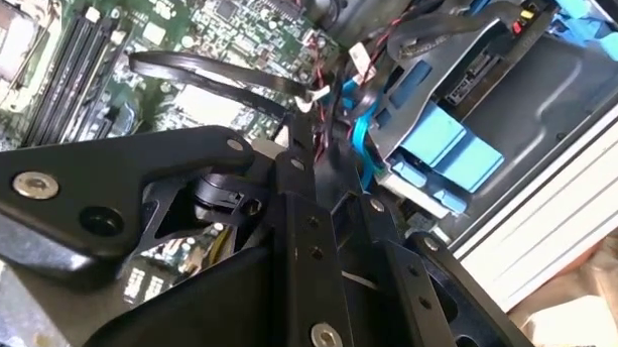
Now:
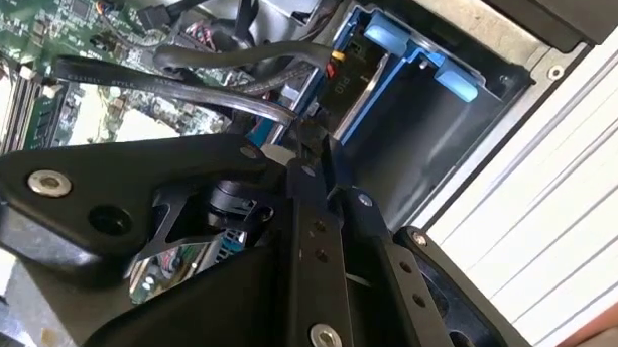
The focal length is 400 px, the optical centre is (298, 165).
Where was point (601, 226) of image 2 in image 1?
[592, 182]
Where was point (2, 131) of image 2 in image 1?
[43, 80]
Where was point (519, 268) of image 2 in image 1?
[523, 220]
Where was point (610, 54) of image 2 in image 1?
out of view
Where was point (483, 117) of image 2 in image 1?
[612, 75]
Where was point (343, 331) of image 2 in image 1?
on the gripper
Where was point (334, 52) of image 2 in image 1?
[522, 11]
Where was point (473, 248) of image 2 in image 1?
hidden
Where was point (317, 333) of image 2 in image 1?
on the gripper
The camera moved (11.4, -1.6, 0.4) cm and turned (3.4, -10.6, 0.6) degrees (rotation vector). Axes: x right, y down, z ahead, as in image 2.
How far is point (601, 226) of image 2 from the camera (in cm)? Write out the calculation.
In image 1: (592, 182)
Lens distortion: small
Corrected for the turn = (592, 182) rotated by (-3.4, 10.6, -0.6) degrees = (728, 207)
Shift in x = 728 - 601 = 127 px
Pixels from centre = 728 - 298 = 430 px
Depth = (focal length * move right - pixels from centre * move ahead) / shift = (400 * 11.4 - 430 * 0.4) / 127 = (4560 - 172) / 127 = 4388 / 127 = 34.6 cm
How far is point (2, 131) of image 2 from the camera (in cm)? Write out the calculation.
In image 1: (43, 80)
Lens distortion: small
Corrected for the turn = (43, 80) rotated by (-3.4, 10.6, -0.6) degrees = (138, 113)
Shift in x = 138 - 2 = 136 px
Pixels from centre = 138 - 298 = -160 px
Depth = (focal length * move right - pixels from centre * move ahead) / shift = (400 * 11.4 - (-160) * 0.4) / 136 = (4560 - (-64)) / 136 = 4624 / 136 = 34.0 cm
